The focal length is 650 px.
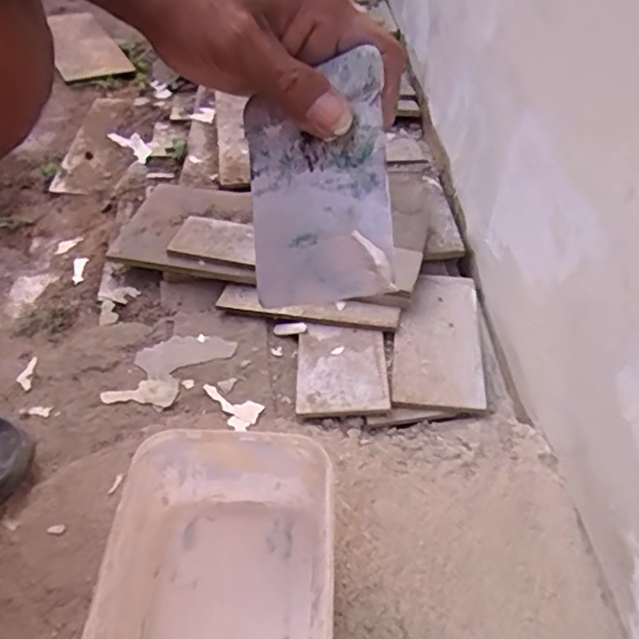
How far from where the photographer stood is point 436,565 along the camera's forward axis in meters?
0.477

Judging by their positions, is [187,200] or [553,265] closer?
[553,265]

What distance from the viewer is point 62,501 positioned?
1.699 feet

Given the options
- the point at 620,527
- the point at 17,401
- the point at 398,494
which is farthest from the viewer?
the point at 17,401

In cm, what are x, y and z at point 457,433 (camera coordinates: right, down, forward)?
(12.4, 10.3, 58.1)

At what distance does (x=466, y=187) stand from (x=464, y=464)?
14.68 inches

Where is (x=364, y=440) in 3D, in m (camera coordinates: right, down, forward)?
(0.040, 0.108, 0.577)

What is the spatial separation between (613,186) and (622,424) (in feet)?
0.568

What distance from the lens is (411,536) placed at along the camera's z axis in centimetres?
49.3

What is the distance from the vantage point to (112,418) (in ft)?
1.994

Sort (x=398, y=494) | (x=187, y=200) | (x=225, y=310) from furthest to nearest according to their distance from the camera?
(x=187, y=200) → (x=225, y=310) → (x=398, y=494)

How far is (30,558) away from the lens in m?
0.474

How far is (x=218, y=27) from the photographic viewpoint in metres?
0.280

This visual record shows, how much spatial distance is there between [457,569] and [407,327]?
26.2cm

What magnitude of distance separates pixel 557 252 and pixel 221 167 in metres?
0.525

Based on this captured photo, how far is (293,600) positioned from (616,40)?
0.512 metres

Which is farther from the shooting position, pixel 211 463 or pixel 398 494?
pixel 398 494

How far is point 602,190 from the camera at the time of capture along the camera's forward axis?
0.487 m

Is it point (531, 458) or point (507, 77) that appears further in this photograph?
point (507, 77)

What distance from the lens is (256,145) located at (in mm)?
320

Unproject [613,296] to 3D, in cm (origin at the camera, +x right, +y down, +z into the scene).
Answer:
(20.5, -1.6, 45.1)

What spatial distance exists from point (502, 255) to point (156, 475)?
41.1cm

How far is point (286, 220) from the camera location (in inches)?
12.04
